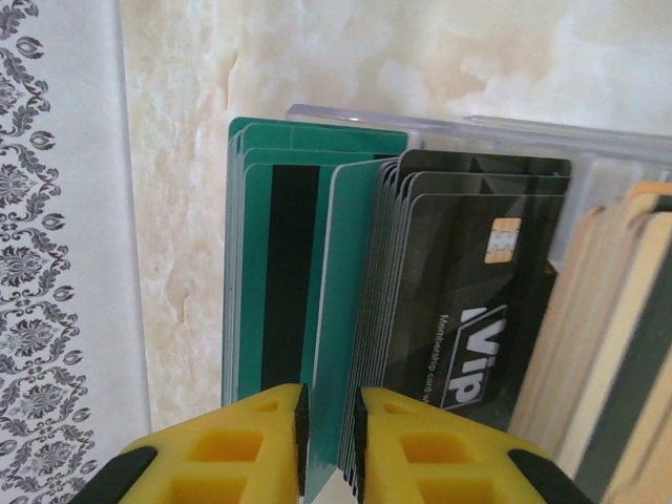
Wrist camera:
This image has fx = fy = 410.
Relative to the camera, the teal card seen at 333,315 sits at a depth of 3.5 inches.
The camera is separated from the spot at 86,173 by 12.4 inches.
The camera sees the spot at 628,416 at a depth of 3.0 inches.
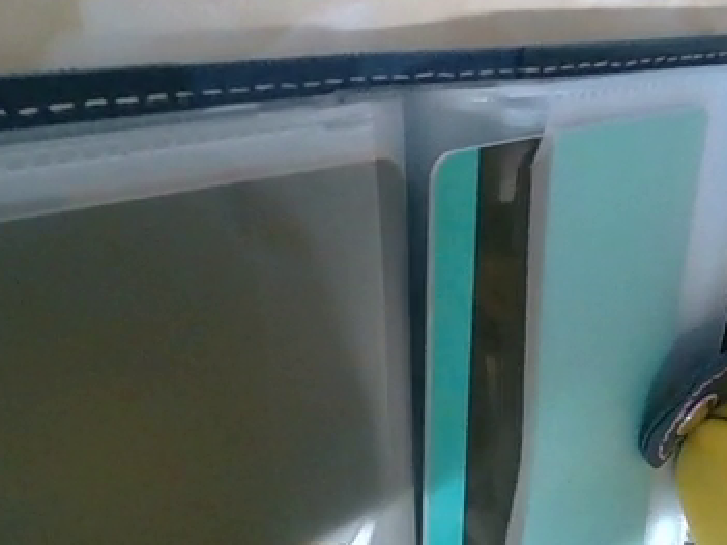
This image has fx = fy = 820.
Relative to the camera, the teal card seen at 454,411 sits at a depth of 4.3 inches.
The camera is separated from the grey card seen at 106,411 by 3.4 inches.
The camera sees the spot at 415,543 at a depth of 4.4 inches.
